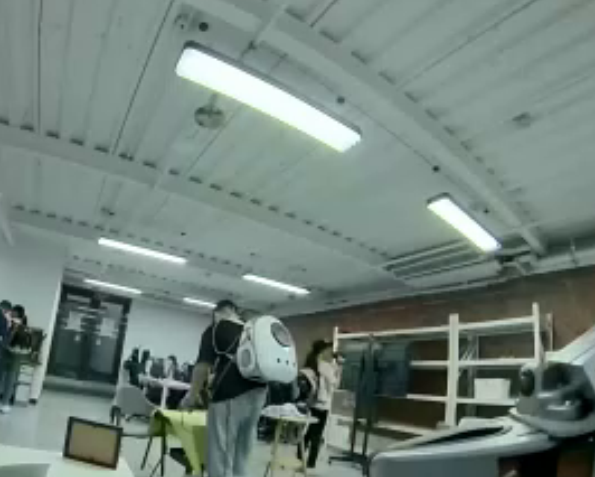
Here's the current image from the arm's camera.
At what distance from the camera does point <146, 413> appear (m)?

In this image, the depth of point <146, 413> is roughly 2.46m.

So is point <372, 169> further from the camera than 5.5m, would you say? Reply YES or NO.

NO

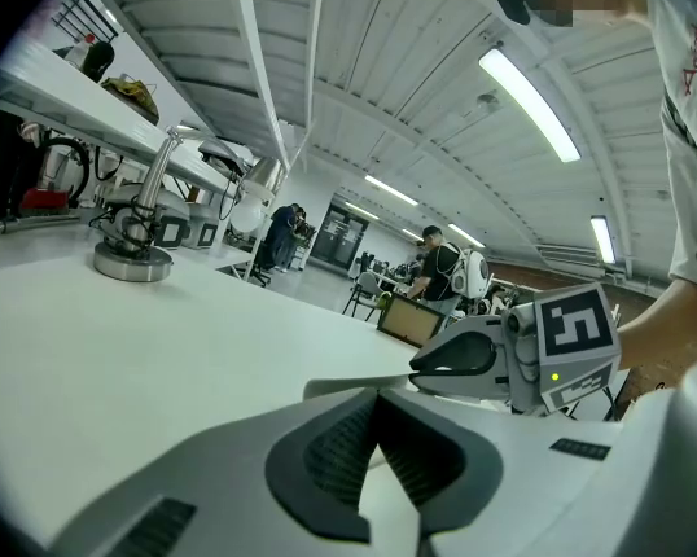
At what distance from the camera does point <336, 267> appear (m)?

In this image, the depth of point <336, 267> is roughly 4.50m.

So is point <358, 264> further from the camera than 2m, would you say? Reply YES or NO.

YES

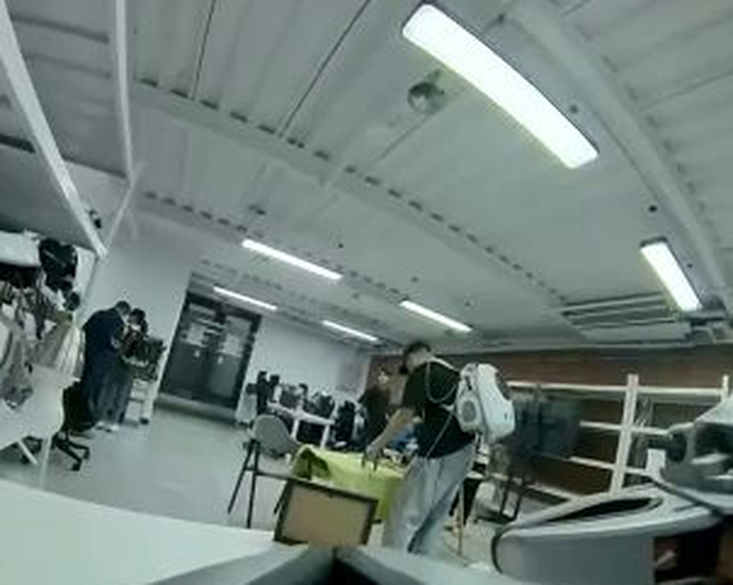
At what distance from the camera does point <574, 309> appear (m)?

In this image, the depth of point <574, 309> is roughly 4.23m.

So is point <258, 139> further from the camera than 2m, would you say? Reply YES or NO.

YES

